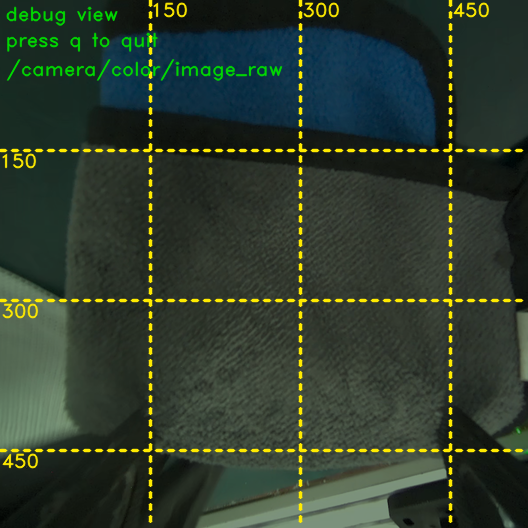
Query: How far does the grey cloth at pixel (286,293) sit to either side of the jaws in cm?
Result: Left 0.5 cm
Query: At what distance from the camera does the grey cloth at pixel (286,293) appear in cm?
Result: Roughly 9.7 cm
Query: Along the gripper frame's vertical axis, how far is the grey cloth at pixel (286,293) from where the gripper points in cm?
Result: Up 3.6 cm
